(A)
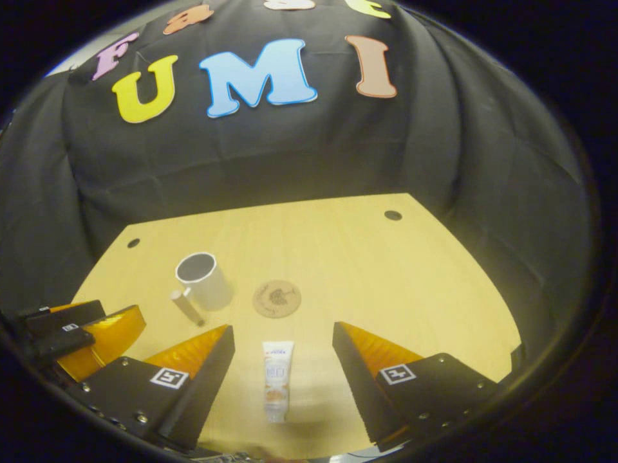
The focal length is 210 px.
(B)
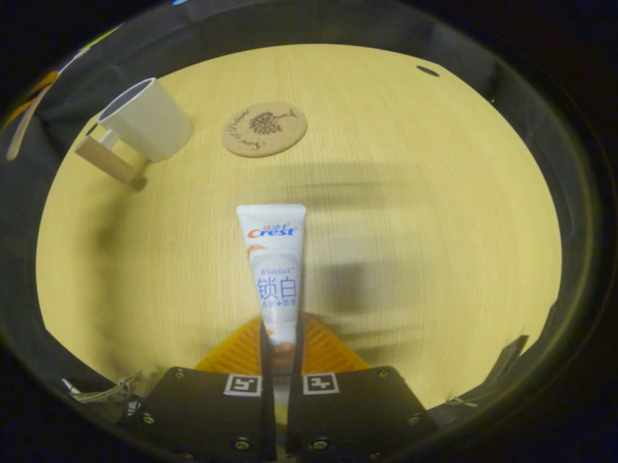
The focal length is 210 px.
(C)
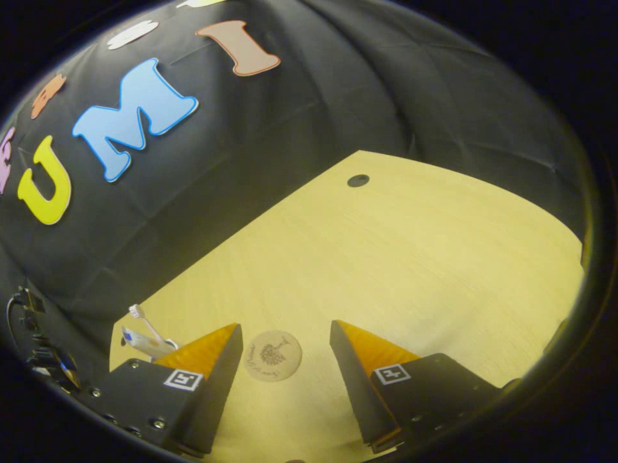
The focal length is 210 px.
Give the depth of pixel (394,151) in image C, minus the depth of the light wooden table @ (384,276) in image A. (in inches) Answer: 10.2
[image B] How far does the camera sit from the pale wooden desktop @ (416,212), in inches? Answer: 6.8
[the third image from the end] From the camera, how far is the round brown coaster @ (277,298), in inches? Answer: 13.4
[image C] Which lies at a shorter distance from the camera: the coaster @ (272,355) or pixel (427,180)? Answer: coaster @ (272,355)
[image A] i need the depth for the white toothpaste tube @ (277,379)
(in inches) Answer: 8.1
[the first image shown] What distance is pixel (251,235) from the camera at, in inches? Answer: 20.4
